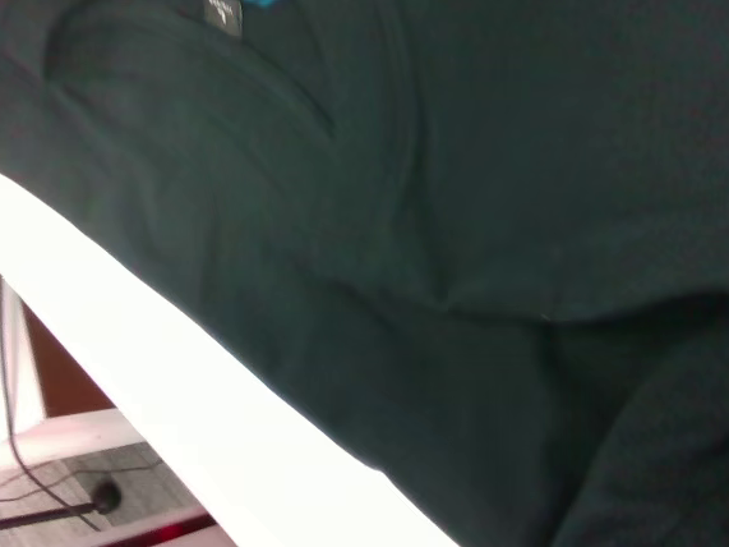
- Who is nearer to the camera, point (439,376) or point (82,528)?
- point (439,376)
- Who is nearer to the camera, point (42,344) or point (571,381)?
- point (571,381)
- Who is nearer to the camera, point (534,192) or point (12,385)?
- point (534,192)
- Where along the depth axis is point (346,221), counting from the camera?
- approx. 12.4 inches
